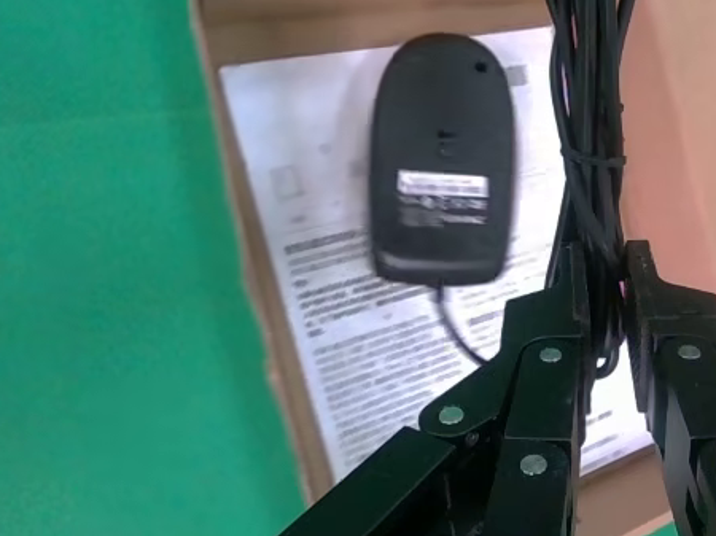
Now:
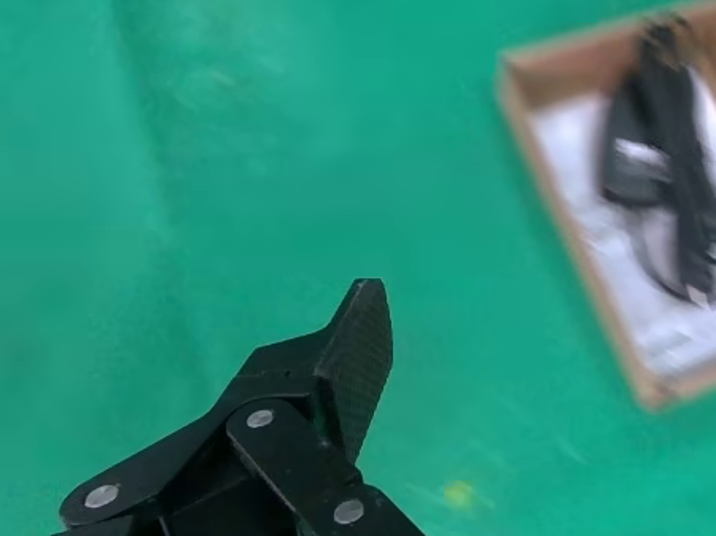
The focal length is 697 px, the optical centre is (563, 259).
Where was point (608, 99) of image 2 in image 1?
[385, 58]
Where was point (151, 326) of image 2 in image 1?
out of view
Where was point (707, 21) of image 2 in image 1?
out of view
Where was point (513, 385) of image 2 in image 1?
out of view
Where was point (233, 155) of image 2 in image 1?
out of view
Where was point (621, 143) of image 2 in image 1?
[390, 154]
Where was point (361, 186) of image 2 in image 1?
out of view
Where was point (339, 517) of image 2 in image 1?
on the gripper
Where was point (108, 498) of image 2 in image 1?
on the gripper
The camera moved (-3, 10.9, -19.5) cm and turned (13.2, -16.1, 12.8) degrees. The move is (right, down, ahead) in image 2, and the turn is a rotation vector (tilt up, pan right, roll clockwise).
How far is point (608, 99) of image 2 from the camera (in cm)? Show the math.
Same point in image 1: (385, 58)
Lens distortion: small
Corrected for the turn = (385, 58) rotated by (-13.2, 16.1, -12.8) degrees = (567, 247)
Disparity in y = 247 - 99 = 148 px
Pixels from centre = 247 - 259 = -12 px
Depth = (focal length * move down - pixels from centre * move ahead) / disparity = (697 * 10.9 - (-12) * (-19.5)) / 148 = (7597.3 - 234) / 148 = 7363.3 / 148 = 49.8 cm
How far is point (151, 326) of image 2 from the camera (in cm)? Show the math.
Same point in image 1: out of view, so can't triangulate
Depth ≈ 40.6 cm
